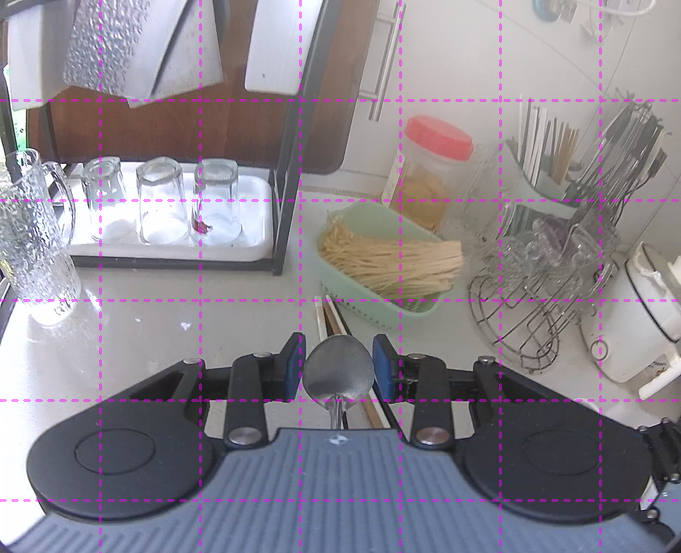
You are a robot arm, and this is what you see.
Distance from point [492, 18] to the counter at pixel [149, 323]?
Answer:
They're about 54.9 cm apart.
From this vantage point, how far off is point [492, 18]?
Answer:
It's roughly 29.2 cm from the lens.
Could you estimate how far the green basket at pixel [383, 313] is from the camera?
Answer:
The green basket at pixel [383, 313] sits about 28.9 cm away.
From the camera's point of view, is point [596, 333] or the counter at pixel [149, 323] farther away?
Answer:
Point [596, 333], by depth.
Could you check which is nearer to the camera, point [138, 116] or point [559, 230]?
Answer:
point [138, 116]
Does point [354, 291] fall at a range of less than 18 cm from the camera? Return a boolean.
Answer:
false
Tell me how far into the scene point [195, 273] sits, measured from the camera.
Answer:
It's about 31.8 cm away.
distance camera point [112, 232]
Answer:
Its depth is about 29.8 cm.
